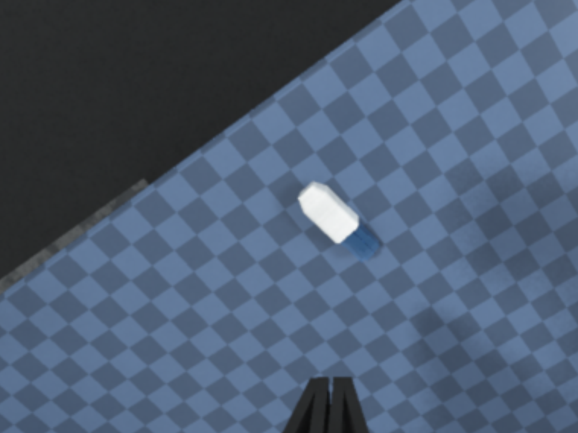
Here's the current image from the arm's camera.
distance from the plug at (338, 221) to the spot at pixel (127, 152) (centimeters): 76
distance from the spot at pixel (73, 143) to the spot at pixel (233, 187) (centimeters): 77
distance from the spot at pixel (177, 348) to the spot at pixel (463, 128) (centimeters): 18
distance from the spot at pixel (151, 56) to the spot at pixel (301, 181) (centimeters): 70
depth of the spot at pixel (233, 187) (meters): 0.22
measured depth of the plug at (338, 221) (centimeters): 21
